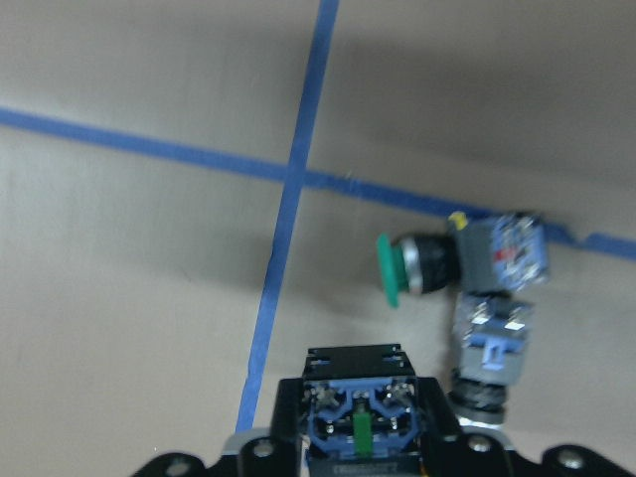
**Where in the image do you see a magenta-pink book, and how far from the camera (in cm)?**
not visible

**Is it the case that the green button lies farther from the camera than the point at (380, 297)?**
no

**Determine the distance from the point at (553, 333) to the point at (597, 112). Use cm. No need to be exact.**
about 13 centimeters

